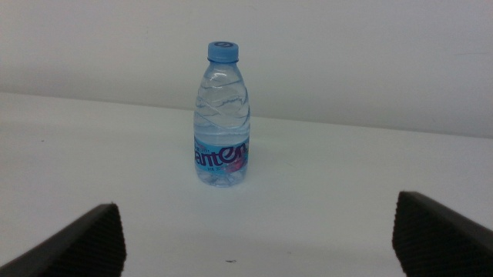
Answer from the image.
Query: Please report the distance between the fingertips and the bottle. (in inches) Roughly is fine. Digits only.
Result: 10
